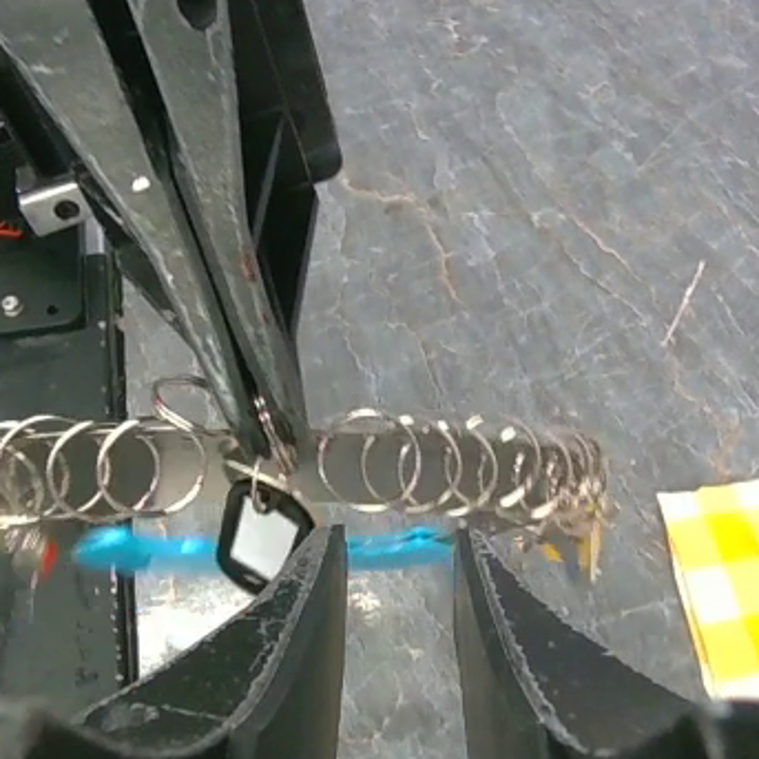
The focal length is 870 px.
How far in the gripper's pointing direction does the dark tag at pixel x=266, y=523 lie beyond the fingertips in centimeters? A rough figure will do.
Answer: 2 centimetres.
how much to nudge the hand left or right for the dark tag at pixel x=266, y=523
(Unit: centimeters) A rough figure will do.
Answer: Left 3 centimetres.
